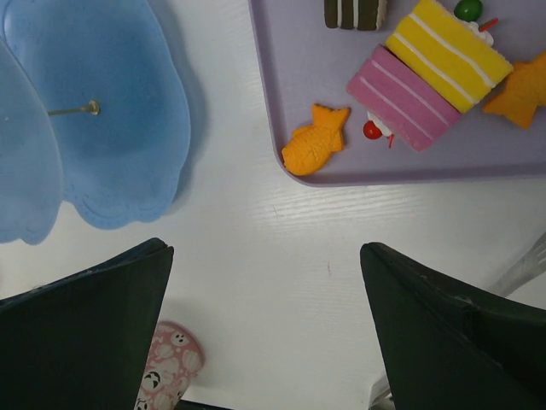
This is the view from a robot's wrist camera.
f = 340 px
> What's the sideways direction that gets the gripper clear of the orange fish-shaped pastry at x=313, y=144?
Left
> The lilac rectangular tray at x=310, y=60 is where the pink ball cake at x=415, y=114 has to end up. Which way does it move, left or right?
Left
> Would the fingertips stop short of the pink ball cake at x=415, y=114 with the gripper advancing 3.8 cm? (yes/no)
Yes
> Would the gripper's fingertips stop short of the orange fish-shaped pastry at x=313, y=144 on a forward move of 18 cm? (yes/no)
No
